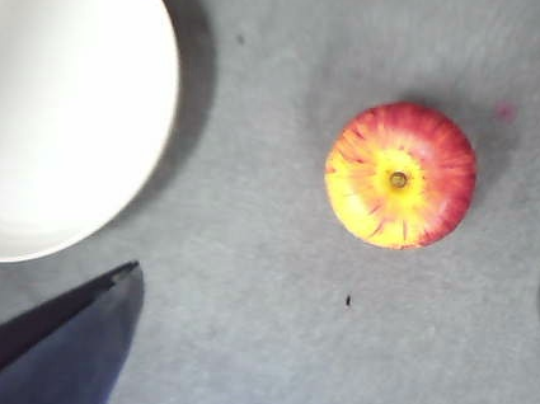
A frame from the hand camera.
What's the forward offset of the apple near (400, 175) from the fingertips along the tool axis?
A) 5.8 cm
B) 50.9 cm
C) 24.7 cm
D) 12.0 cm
D)
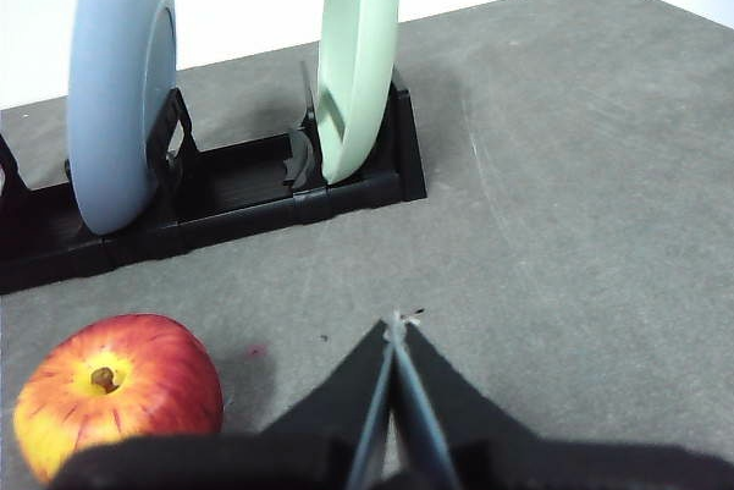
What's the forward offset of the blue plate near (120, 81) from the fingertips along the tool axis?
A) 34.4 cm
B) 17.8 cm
B)
